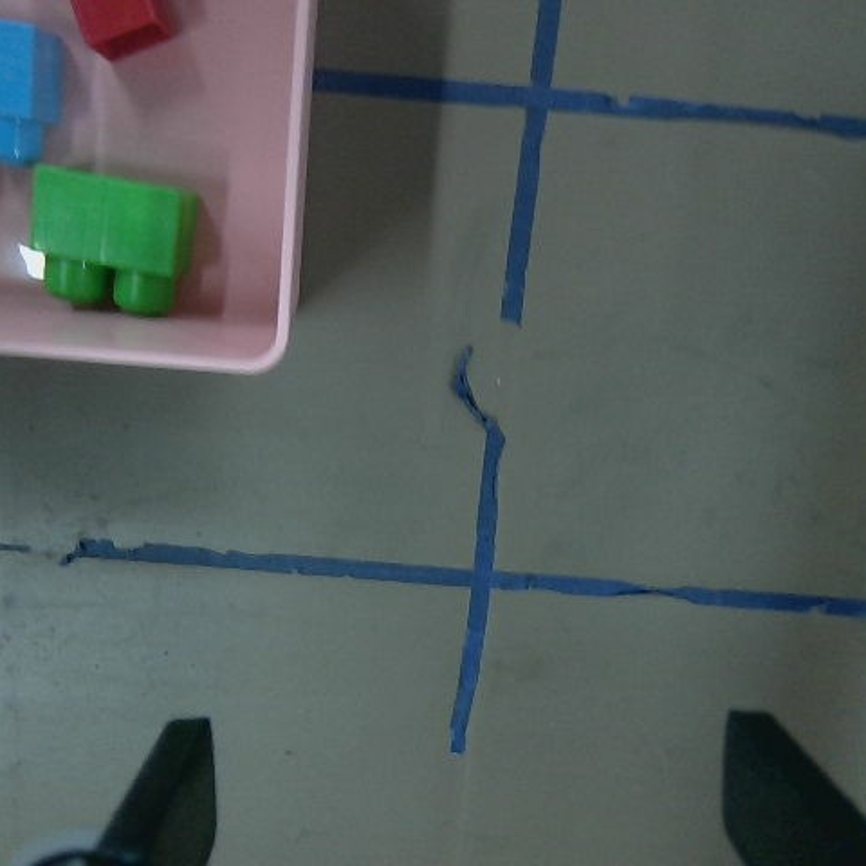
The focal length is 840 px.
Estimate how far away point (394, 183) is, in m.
0.392
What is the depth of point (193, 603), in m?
0.439
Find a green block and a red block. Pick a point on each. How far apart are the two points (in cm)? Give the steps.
Green block: at (103, 230), depth ≈ 36.3 cm
Red block: at (112, 35), depth ≈ 35.0 cm
Offset in the image plane ≈ 7.9 cm
Depth offset = 36.3 - 35.0 = 1.3 cm
Total distance = √(offset in the image plane² + depth offset²) = √(7.9² + 1.3²) = 8.0 cm
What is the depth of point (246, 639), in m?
0.444
